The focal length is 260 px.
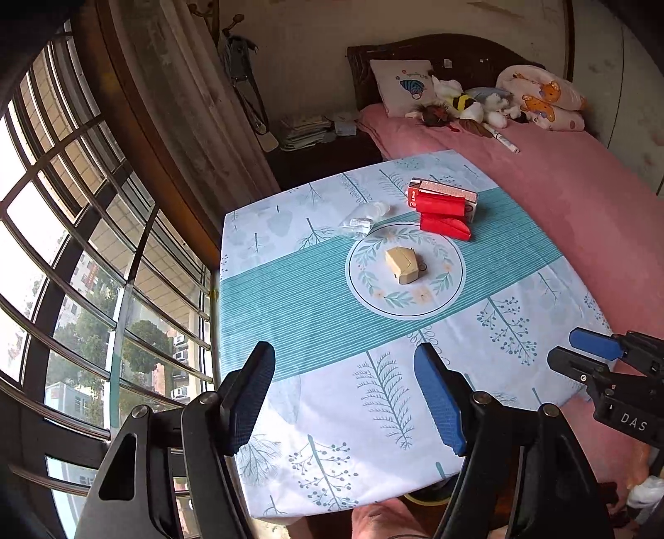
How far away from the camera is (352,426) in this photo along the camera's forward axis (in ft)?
0.92

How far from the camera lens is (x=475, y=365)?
0.970ft

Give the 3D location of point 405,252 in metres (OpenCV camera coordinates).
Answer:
(0.101, -0.043, 0.395)

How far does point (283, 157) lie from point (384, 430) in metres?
1.25

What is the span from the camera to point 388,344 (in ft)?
1.10

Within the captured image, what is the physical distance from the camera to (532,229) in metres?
0.41

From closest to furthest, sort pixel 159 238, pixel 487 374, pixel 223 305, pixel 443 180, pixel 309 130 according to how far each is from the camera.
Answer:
pixel 487 374, pixel 223 305, pixel 443 180, pixel 159 238, pixel 309 130

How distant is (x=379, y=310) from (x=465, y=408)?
11.61 inches

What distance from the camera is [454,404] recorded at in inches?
2.99

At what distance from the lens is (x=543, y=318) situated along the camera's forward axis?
0.31 metres

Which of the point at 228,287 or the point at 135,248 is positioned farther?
the point at 135,248

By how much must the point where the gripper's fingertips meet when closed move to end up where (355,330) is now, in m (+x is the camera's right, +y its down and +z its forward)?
(0.020, 0.036, 0.225)

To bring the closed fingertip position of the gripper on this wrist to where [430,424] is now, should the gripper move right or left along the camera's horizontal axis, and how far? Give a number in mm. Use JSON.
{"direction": "right", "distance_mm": 110}

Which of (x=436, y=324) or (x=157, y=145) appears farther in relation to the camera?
(x=157, y=145)

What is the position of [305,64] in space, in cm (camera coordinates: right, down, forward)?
(-20.4, -122.2, 105.4)

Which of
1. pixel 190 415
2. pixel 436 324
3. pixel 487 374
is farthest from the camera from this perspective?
pixel 436 324

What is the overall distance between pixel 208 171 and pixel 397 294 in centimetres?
89.6

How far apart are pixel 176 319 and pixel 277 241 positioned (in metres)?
0.49

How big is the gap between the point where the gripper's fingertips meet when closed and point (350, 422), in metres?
0.21

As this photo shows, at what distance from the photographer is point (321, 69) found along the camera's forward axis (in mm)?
1107

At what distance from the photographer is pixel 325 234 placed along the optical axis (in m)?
0.48

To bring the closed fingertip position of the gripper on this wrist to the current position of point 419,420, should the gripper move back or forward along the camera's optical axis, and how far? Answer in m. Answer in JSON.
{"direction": "forward", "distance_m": 0.139}

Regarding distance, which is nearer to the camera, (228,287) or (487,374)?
(487,374)

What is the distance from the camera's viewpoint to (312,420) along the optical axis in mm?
290

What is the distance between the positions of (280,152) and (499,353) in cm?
125.3

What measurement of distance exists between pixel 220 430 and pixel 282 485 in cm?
27.5

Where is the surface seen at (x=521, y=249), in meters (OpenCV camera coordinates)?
(0.335, -0.056, 0.389)
